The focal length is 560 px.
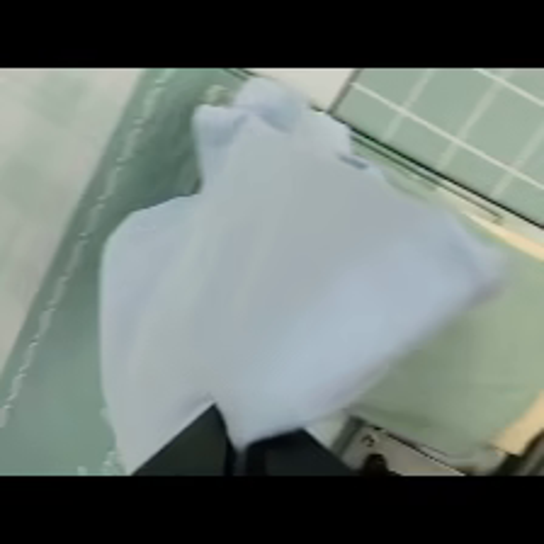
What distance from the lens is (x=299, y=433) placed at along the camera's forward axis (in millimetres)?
156

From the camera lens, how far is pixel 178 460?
13.7cm

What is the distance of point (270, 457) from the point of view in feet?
0.487
